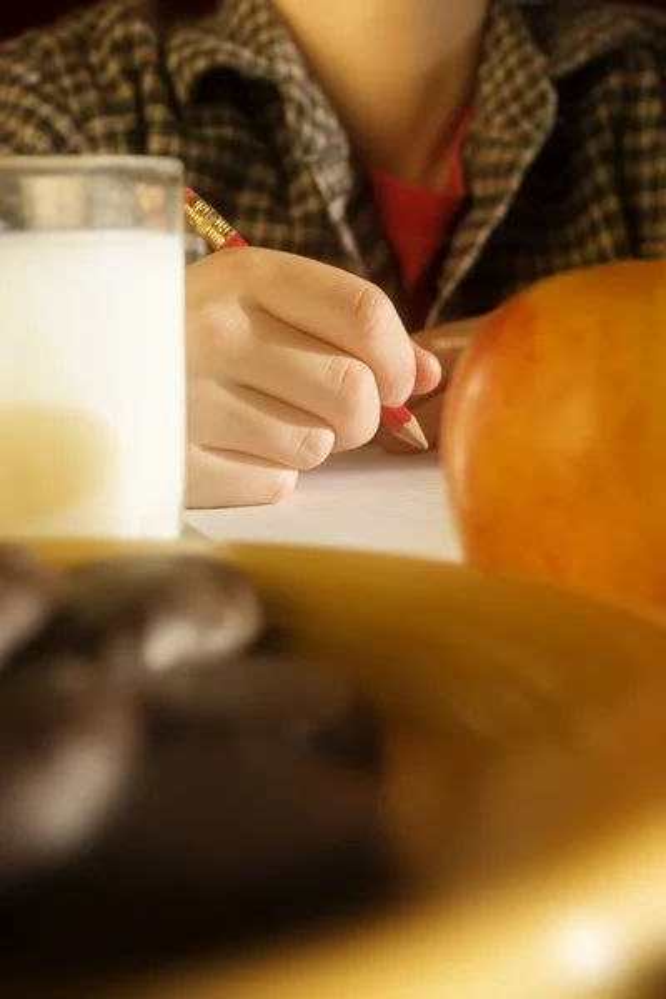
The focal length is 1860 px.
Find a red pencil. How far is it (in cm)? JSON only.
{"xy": [230, 238], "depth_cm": 64.3}
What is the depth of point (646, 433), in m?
0.453
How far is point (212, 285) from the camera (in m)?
0.626
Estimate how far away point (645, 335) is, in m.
0.460
